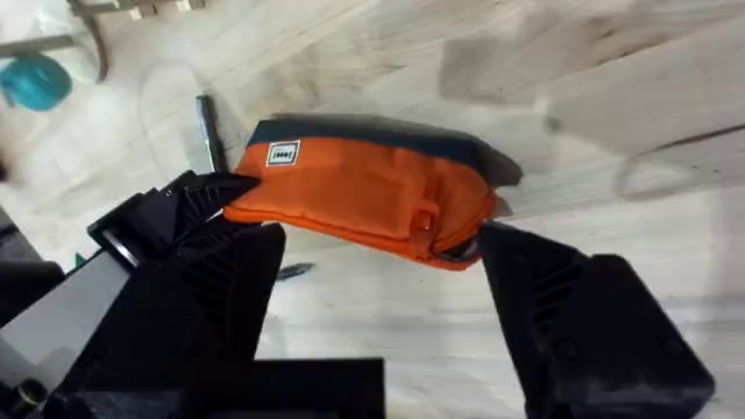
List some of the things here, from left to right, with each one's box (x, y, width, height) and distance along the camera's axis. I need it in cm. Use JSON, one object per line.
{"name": "teal round object", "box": [0, 55, 72, 56], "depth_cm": 43.0}
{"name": "black pen", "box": [197, 95, 32, 77], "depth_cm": 42.8}
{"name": "orange pencil case", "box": [224, 120, 273, 150], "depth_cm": 27.0}

